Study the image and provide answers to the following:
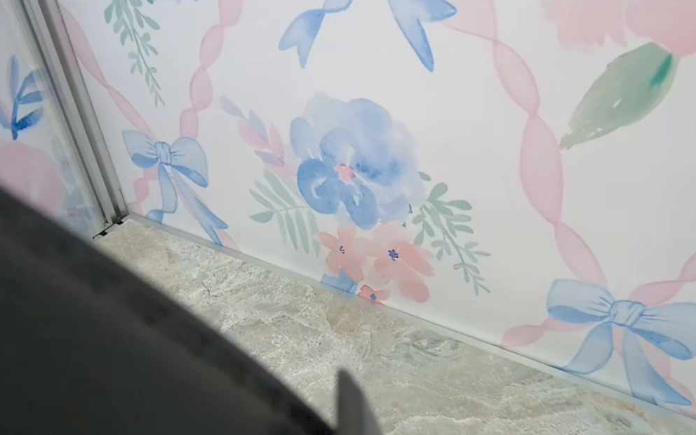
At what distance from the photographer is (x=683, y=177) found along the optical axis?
1.198 ft

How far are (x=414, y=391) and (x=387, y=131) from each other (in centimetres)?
24.1

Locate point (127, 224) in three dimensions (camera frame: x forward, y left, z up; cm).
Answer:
(67.9, 30.4, -1.4)

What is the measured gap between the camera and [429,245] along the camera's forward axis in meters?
0.508

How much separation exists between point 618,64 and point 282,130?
32.4 cm

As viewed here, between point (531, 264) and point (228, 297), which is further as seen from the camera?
point (228, 297)

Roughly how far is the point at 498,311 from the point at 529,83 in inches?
8.83

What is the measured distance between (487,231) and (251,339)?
27.2cm

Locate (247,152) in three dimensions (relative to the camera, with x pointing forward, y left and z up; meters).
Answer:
(0.573, 0.116, 0.066)

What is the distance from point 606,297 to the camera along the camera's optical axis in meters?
0.436

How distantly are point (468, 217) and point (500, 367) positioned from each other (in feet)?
0.501

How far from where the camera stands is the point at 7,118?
613 mm

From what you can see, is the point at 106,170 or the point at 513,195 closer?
the point at 513,195

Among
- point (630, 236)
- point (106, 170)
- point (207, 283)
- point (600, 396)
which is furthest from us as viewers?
point (106, 170)

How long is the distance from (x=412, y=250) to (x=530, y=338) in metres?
0.159

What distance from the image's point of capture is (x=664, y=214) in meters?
0.382

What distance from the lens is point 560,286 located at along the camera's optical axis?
0.455 m

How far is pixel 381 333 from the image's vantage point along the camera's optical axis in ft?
1.688

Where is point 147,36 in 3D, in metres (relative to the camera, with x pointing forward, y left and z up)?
(0.567, 0.218, 0.180)

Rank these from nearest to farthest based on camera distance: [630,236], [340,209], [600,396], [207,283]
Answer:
1. [630,236]
2. [600,396]
3. [340,209]
4. [207,283]

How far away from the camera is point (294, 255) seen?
61.2 cm

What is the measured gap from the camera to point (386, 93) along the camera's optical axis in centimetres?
45.7
